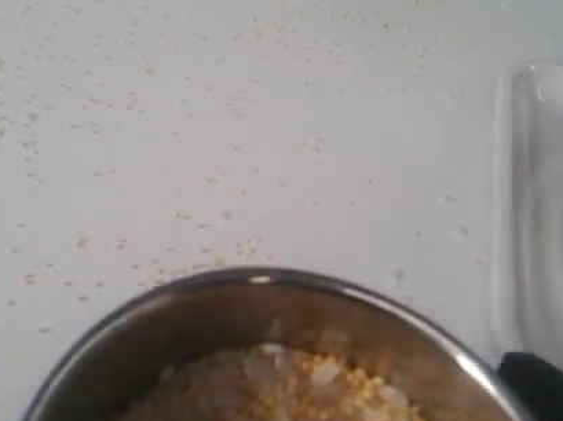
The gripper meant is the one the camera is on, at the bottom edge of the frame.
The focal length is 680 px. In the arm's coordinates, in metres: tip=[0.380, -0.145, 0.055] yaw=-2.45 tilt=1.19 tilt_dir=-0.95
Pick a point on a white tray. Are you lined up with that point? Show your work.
White tray: at (551, 108)
Spot straight below the gripper: (233, 403)
Offset right in the picture ≈ 0.144 m
Offset up in the picture ≈ 0.179 m
Picture right, in the arm's axes = (cos(yaw), sin(yaw)) = (cos(-2.45), sin(-2.45)) = (-0.770, -0.638)
Picture up, in the arm's axes = (-sin(yaw), cos(yaw)) = (0.638, -0.770)
Move = offset right × picture right + offset up × picture up = 0.144 × (-0.770, -0.638) + 0.179 × (0.638, -0.770) = (0.003, -0.230) m
Target = tip + move = (0.380, -0.145) + (0.003, -0.230) = (0.383, -0.375) m
Length of the move = √(0.003² + (-0.230)²) = 0.230 m
Lined up (within 0.02 m)? 0.230 ≥ 0.02, so no
